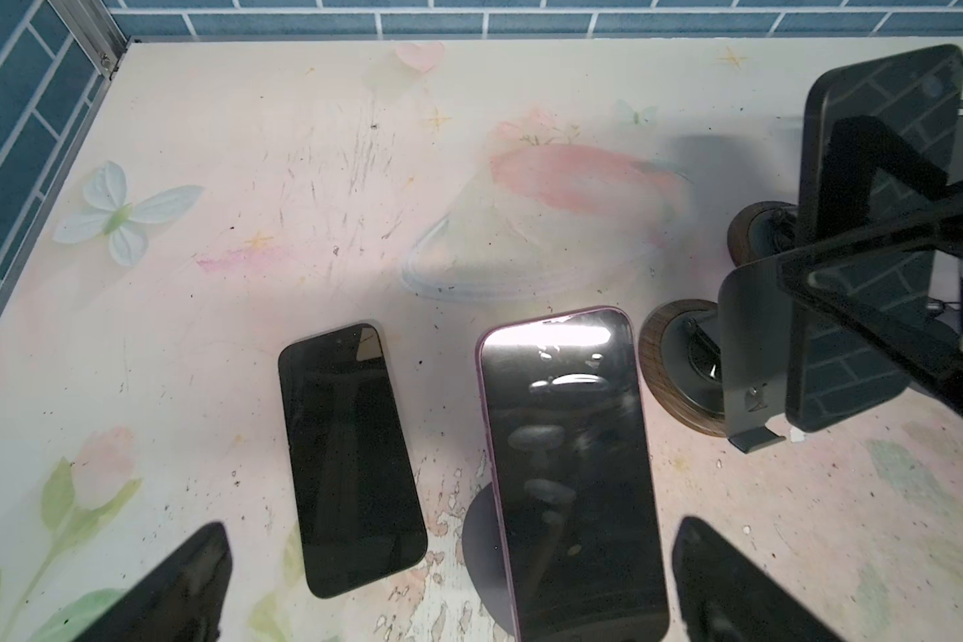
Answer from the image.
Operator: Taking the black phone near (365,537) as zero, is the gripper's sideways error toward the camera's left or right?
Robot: right
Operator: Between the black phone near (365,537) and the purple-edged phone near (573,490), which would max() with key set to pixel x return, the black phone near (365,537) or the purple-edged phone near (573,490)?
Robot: the purple-edged phone
